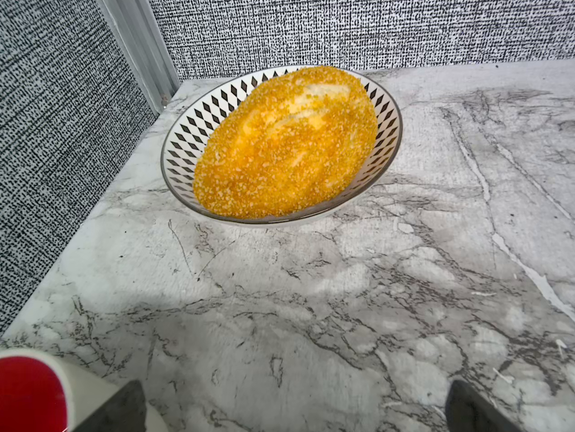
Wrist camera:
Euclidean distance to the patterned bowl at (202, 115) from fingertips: 27 cm.
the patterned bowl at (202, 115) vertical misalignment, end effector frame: 4 cm up.
